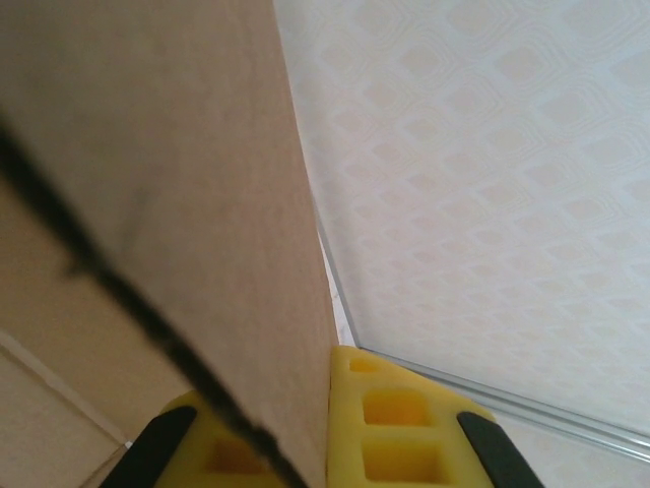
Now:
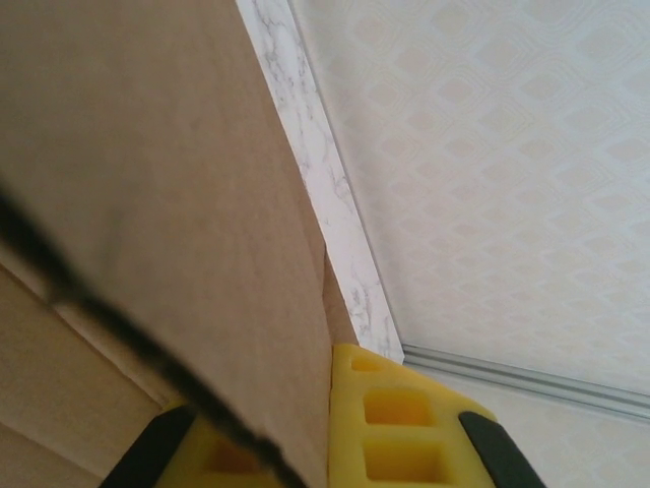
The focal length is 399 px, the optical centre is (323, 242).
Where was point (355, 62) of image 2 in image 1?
[322, 86]
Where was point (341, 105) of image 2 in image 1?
[307, 125]
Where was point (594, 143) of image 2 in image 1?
[552, 197]
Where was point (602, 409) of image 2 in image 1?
[540, 424]
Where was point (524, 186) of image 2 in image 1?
[483, 225]
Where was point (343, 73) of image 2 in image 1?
[310, 95]
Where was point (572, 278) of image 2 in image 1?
[522, 310]
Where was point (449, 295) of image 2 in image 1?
[406, 310]
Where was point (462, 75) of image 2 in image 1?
[429, 115]
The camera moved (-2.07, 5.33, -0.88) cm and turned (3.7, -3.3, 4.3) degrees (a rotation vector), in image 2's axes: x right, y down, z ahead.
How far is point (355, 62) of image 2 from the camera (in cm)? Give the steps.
Match in image 1: (322, 86)
Lens distortion: small
Corrected for the turn = (322, 86) rotated by (-3.7, 3.3, -4.3) degrees = (334, 115)
Parallax in y = 115 - 62 = 53 px
Pixels from centre = 115 - 242 = -127 px
Depth = (focal length × move down - pixels from centre × move ahead) / parallax = (399 × 5.33 - (-127) × (-0.88)) / 53 = (2126.67 - 111.76) / 53 = 2014.91 / 53 = 38.0 cm
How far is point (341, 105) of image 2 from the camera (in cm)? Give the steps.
Match in image 1: (307, 125)
Lens distortion: small
Corrected for the turn = (307, 125) rotated by (-3.7, 3.3, -4.3) degrees = (322, 153)
Parallax in y = 153 - 105 = 48 px
Pixels from centre = 153 - 242 = -89 px
Depth = (focal length × move down - pixels from centre × move ahead) / parallax = (399 × 5.33 - (-89) × (-0.88)) / 48 = (2126.67 - 78.32) / 48 = 2048.35 / 48 = 42.7 cm
